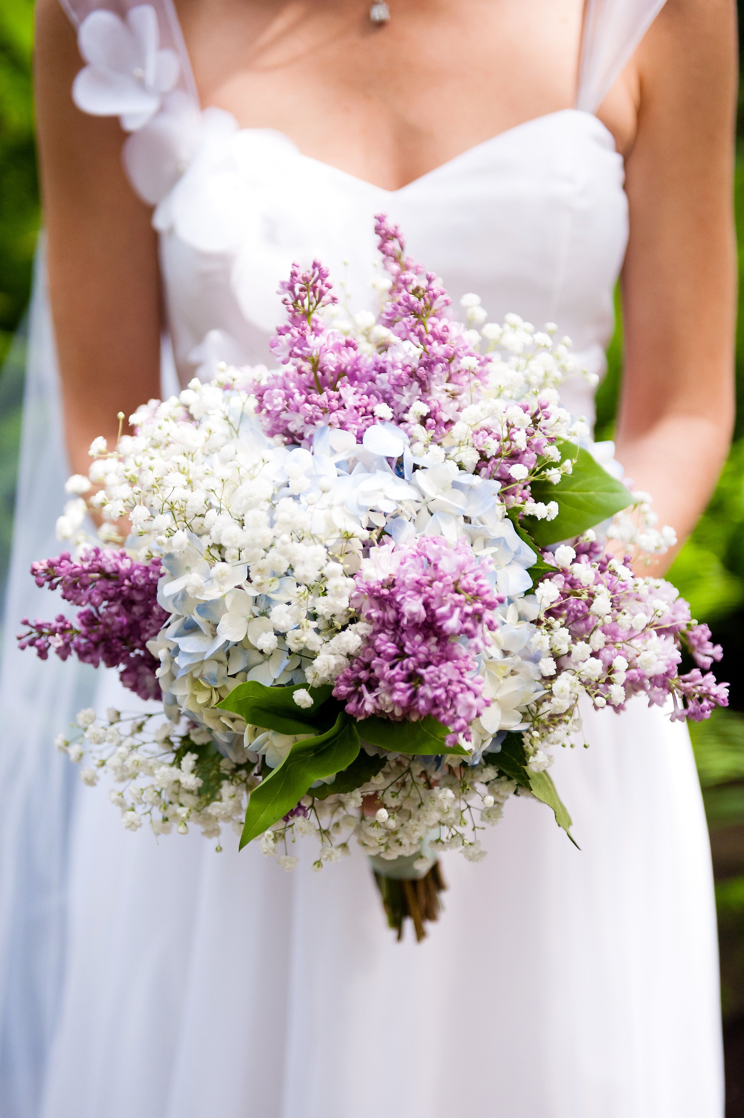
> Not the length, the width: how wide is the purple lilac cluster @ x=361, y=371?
about 100 mm
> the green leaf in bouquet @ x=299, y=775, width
about 46 mm
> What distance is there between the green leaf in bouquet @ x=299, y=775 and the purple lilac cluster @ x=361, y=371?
about 187 mm
